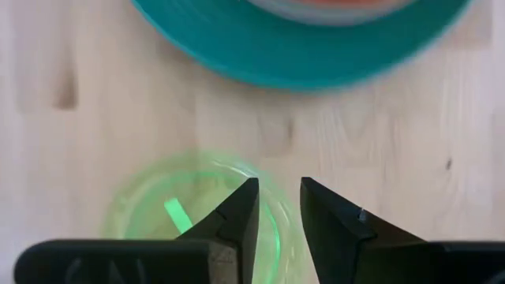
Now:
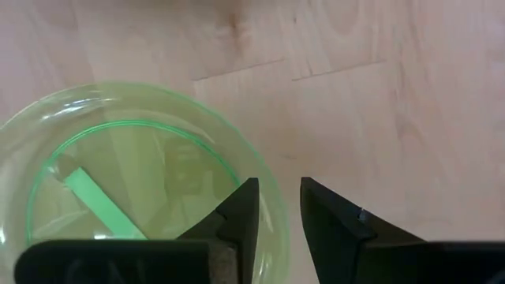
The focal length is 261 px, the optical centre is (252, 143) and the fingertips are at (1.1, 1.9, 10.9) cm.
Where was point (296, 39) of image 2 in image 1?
[325, 141]
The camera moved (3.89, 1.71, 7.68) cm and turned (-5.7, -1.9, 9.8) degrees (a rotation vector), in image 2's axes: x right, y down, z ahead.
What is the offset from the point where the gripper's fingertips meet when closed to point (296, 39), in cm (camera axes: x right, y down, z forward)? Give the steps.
Match in image 1: (325, 141)
Lens distortion: small
With the camera's turn undone = (325, 141) rotated by (5.7, 1.9, -9.8) degrees = (331, 101)
Shift in y = 101 − 39 = 62 px
Pixels from centre = 101 − 143 = -42 px
Depth = (focal length × move down − pixels from centre × move ahead) ÷ shift = (261 × 1.71 − (-42) × 7.68) ÷ 62 = (446.31 − (-322.56)) ÷ 62 = 768.87 ÷ 62 = 12.4 cm
Right of the camera = (x − centre x) × depth ÷ focal length = (296 − 252) × 12.4 ÷ 261 = 2.1 cm
Down from the camera = (y − centre y) × depth ÷ focal length = (39 − 143) × 12.4 ÷ 261 = -4.9 cm
From the fingertips = (right, down, depth) − fingertips = (2.1, -4.9, 12.4) − (1.1, 1.9, 10.9) = (1.0, -6.8, 1.5) cm
Would the fingertips close on that exact spot? no
